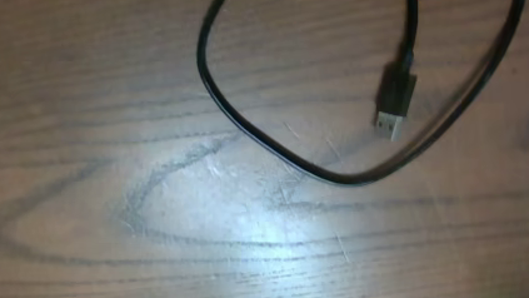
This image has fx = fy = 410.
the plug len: 36mm.
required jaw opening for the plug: 16mm.
